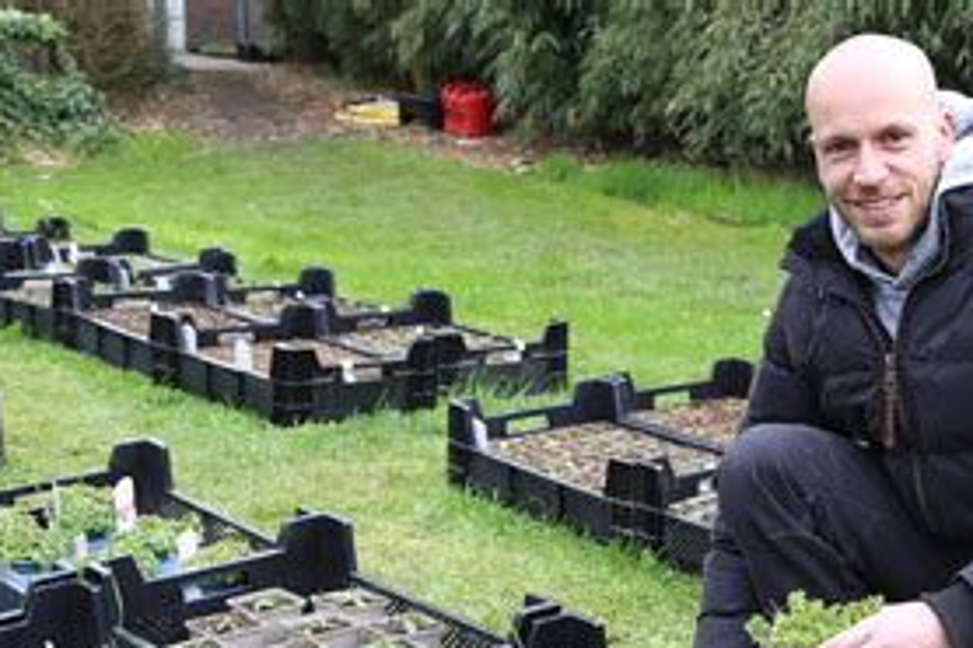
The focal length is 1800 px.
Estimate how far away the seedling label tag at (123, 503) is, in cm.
434.8
